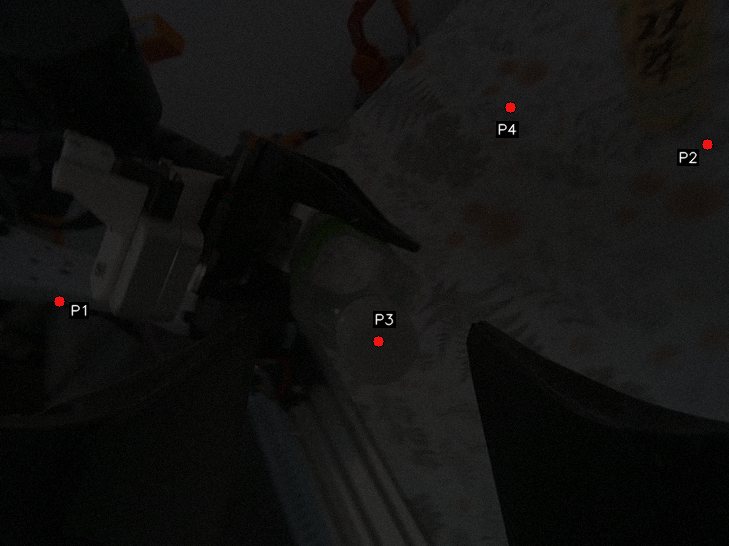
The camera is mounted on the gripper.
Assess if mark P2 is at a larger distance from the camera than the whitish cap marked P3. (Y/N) Y
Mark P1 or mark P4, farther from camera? mark P4
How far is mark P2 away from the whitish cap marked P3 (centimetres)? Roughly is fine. 41
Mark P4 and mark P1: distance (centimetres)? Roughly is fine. 55
